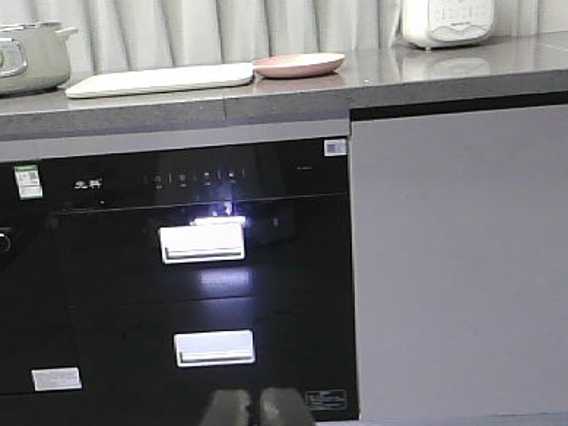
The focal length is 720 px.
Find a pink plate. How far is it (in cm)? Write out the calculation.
Position in the image: (310, 63)
Edge pixels: (254, 68), (340, 63)
Apparent size = sqrt((340 - 254)^2 + (68 - 63)^2) = 86 px
Physical size: about 17.3 cm
Distance from the camera = focal length * physical size / apparent size = 720 * 17.3 / 86 = 144.8 cm
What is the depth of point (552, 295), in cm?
144.1
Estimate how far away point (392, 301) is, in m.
1.46
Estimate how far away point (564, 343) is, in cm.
148.3
